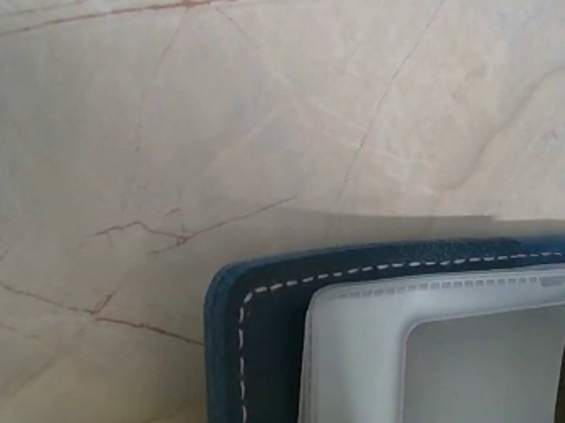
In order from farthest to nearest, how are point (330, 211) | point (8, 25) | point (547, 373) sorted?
point (547, 373)
point (330, 211)
point (8, 25)

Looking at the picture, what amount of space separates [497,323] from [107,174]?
70 mm

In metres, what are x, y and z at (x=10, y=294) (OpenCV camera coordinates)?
(-0.032, 0.010, 0.074)

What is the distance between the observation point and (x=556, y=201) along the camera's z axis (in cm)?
11.3

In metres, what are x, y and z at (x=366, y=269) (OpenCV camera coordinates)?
(0.012, 0.008, 0.091)

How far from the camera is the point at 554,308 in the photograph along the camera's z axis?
4.48 inches

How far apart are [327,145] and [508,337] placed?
0.050 meters

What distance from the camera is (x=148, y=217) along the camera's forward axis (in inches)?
3.16

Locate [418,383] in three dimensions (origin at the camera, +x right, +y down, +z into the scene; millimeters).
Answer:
(22, 28, 101)

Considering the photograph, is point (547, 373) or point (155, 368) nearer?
point (155, 368)

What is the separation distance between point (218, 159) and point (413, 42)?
0.034 metres

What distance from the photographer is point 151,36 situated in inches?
3.04

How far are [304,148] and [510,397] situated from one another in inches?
2.39

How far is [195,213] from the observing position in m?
0.083

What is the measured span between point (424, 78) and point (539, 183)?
0.031 meters

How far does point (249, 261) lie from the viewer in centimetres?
8.6

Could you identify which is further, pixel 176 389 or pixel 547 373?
pixel 547 373

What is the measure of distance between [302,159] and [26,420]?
49 millimetres

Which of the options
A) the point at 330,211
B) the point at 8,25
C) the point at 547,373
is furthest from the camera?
the point at 547,373

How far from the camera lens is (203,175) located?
8.3cm

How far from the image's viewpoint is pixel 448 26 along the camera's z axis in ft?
0.316

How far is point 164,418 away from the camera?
8.5 cm
